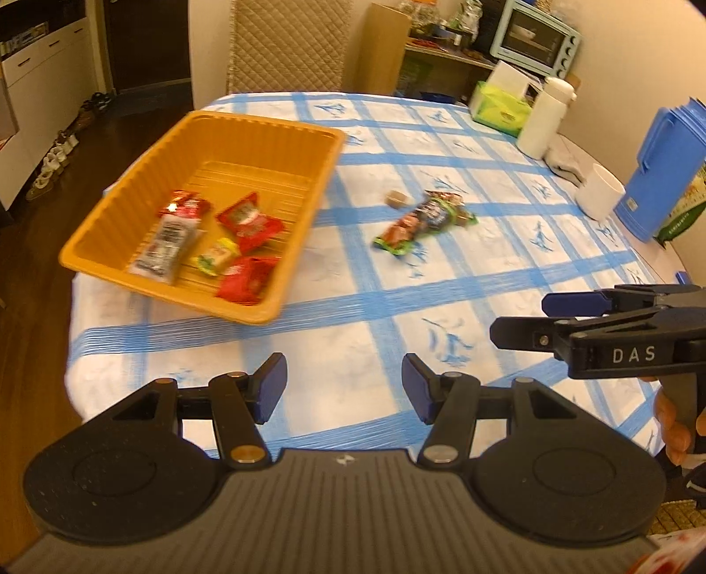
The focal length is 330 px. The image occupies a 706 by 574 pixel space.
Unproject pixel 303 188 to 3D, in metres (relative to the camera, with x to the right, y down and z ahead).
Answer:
(-0.050, -0.109, 0.384)

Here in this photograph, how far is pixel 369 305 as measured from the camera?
0.986 feet

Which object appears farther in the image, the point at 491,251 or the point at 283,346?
the point at 491,251

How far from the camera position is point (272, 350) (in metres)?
0.260

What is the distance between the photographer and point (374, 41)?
102.6 cm

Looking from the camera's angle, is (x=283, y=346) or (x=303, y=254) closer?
(x=283, y=346)

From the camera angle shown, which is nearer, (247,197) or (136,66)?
(247,197)

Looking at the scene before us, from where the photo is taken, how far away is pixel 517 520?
1.49 inches

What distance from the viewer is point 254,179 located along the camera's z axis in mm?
383

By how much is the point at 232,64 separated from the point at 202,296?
1081 millimetres

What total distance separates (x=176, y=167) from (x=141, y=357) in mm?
229

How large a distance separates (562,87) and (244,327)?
26.09 inches

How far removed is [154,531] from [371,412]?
0.729 feet

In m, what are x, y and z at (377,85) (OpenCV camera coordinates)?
(0.125, -0.730, 1.085)

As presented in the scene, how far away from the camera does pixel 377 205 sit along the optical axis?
38.8 cm

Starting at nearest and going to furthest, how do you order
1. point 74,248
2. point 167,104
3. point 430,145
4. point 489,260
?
point 74,248 < point 489,260 < point 430,145 < point 167,104

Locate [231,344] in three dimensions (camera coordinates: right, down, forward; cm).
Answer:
(-9.3, 5.4, 25.7)

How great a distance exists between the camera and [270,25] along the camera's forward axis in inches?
33.63

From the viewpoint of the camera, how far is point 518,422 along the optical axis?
6.5cm

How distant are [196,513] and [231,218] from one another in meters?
0.302

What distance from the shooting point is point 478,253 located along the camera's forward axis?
36.5cm

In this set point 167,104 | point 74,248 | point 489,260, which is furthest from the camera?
point 167,104

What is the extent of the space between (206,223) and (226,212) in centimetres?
2.8
